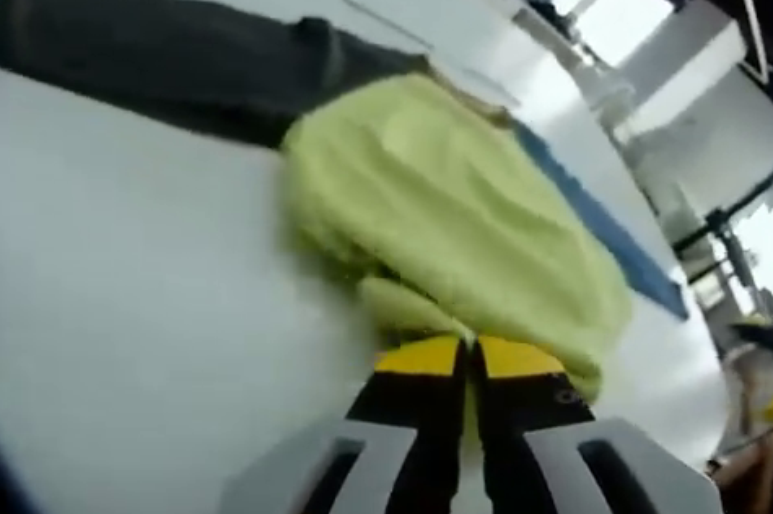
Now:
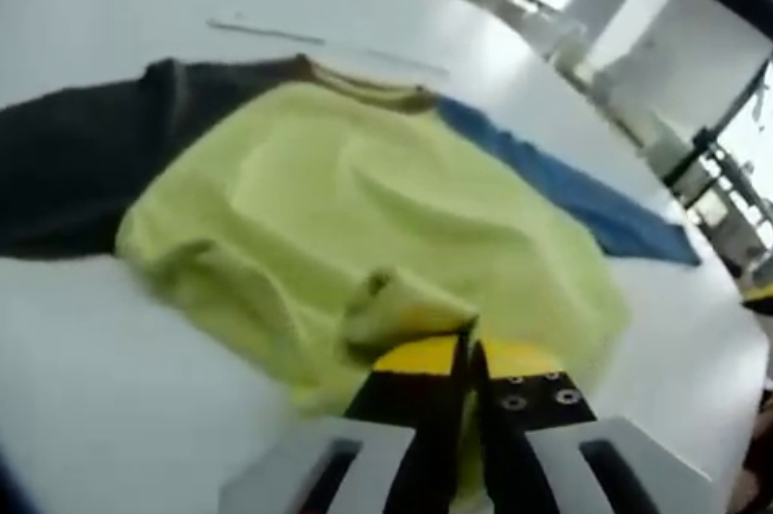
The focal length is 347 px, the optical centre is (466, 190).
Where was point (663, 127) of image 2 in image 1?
[682, 199]
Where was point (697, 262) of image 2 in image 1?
[686, 316]
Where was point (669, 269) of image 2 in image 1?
[663, 313]
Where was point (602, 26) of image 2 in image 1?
[650, 93]
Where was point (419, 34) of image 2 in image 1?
[500, 62]
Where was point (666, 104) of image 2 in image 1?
[690, 179]
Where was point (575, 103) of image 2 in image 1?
[612, 157]
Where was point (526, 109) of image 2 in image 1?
[575, 151]
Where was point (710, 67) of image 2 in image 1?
[741, 155]
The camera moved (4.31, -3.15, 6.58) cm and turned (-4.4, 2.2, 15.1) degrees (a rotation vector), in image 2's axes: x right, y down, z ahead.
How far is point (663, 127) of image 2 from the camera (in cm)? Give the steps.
In image 1: (682, 199)
Lens distortion: too large to triangulate
Depth by eye ≈ 184.9 cm
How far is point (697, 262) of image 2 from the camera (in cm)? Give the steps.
In image 1: (686, 316)
Lens distortion: too large to triangulate
Depth by eye ≈ 41.7 cm
